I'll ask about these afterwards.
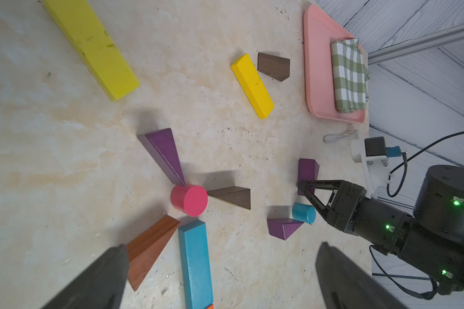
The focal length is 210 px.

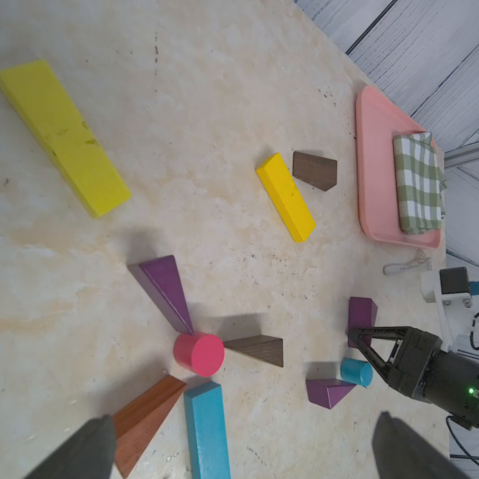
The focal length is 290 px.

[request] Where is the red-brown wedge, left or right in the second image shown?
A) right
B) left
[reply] B
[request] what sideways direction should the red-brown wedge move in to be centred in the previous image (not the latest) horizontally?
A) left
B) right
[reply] B
